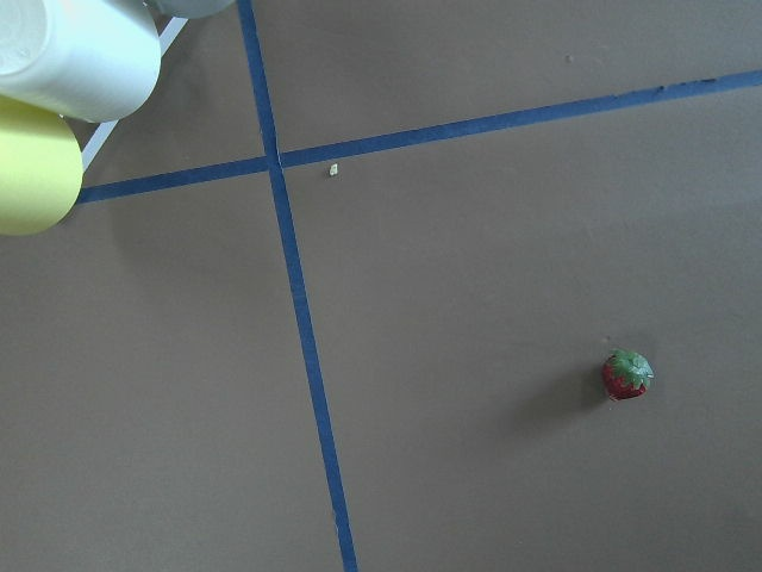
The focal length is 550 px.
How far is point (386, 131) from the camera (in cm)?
37.1
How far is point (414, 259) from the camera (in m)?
0.380
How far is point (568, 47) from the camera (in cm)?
36.6
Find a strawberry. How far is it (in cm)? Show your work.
Position in the image: (628, 374)
Edge pixels: (622, 349), (632, 397)
Size in the image = sqrt((632 - 622)^2 + (397 - 349)^2) = 49 px
Physical size: about 3.1 cm
Distance from the camera = focal length * physical size / size in the image = 550 * 3.1 / 49 = 34.8 cm
